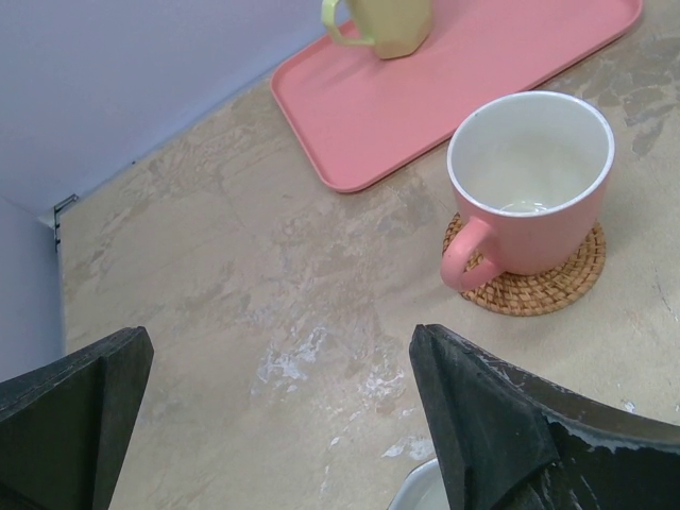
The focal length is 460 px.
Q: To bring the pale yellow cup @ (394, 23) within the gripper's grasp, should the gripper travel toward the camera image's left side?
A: No.
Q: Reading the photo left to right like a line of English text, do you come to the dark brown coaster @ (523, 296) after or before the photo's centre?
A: After.
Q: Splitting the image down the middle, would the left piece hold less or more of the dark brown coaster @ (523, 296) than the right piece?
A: Less.
